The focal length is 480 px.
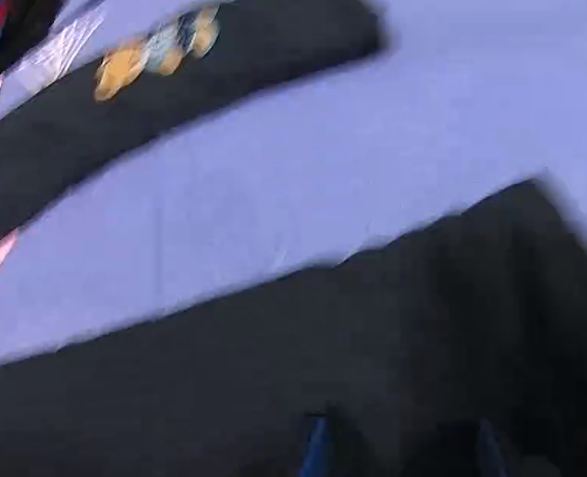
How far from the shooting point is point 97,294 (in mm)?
193

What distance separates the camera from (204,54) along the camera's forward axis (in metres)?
0.247

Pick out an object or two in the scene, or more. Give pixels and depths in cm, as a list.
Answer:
- purple bedsheet (490,95): 18.6 cm

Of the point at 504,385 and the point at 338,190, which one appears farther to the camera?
the point at 338,190

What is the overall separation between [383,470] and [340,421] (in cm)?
1.9

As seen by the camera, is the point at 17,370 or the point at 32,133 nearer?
the point at 17,370

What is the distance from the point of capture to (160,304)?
0.579 ft

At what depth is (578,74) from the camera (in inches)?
7.11

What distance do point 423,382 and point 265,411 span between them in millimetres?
47

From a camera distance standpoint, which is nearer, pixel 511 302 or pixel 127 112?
pixel 511 302

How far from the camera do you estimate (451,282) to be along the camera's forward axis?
136mm

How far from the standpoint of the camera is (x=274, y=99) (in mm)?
225

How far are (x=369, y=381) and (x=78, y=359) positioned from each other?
4.68 inches

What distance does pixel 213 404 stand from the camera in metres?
0.141

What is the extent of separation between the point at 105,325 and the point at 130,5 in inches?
11.22

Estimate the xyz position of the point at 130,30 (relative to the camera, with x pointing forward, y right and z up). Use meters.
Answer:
(0.325, -0.131, 0.159)

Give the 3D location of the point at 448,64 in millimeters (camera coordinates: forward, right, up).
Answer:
(205, 68, 84)

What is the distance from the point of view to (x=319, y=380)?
13.4 cm
